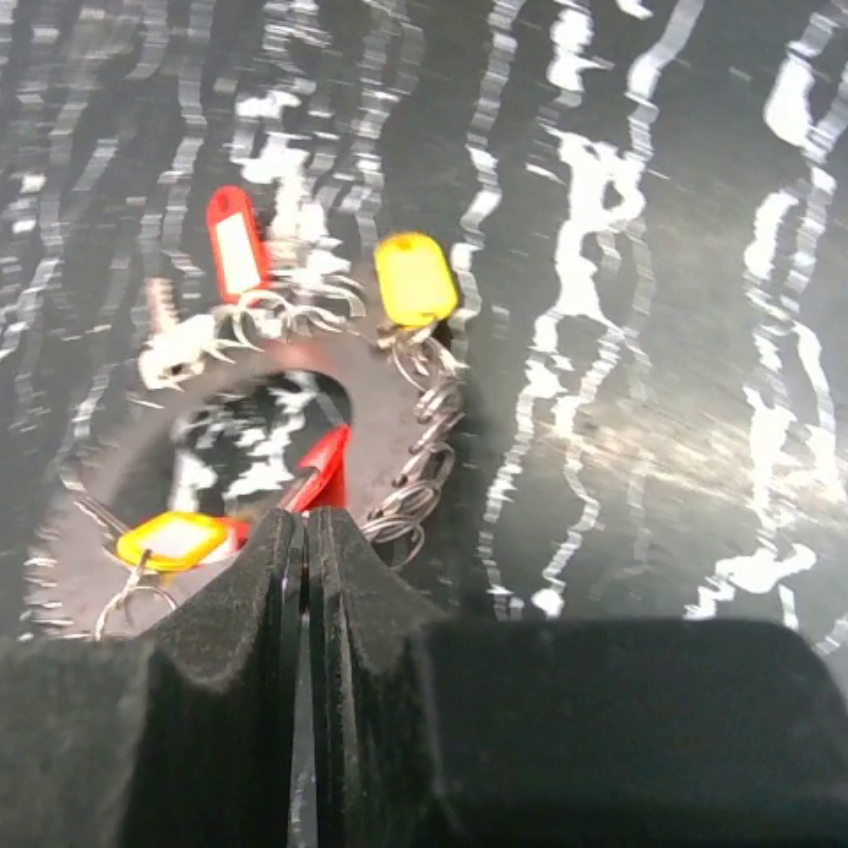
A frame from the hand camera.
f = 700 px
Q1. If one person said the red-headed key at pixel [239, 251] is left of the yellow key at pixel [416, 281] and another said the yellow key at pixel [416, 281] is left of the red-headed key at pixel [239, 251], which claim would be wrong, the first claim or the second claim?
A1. the second claim

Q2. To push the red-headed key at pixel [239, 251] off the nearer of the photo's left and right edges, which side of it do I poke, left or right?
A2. right

